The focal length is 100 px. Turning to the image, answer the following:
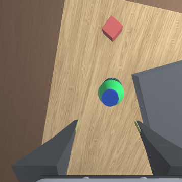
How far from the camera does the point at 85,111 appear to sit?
33.2 cm

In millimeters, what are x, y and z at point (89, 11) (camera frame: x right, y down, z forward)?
(-3, -211, 270)

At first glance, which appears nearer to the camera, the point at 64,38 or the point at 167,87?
the point at 167,87

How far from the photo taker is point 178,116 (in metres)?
0.192

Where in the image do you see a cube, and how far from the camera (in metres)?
(112, 28), 0.233 metres

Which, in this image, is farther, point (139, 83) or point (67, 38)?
point (67, 38)

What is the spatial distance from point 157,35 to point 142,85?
0.502ft

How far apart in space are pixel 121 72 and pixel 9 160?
2084 millimetres

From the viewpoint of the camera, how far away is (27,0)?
1.056 meters

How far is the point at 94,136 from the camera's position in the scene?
1.129 ft

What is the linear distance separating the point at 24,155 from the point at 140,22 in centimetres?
193.8

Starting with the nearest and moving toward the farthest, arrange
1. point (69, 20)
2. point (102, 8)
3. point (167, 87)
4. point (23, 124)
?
point (167, 87), point (102, 8), point (69, 20), point (23, 124)

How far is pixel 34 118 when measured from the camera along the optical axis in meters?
1.337

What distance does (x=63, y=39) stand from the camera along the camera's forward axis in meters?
0.302

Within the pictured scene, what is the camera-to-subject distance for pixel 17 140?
4.838 ft

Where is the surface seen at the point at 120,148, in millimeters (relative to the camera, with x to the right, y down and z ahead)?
(99, 193, 331)

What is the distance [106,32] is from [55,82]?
0.686ft

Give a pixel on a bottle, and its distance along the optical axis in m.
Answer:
[111, 94], 0.173 m

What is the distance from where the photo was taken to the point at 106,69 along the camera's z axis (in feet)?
0.949
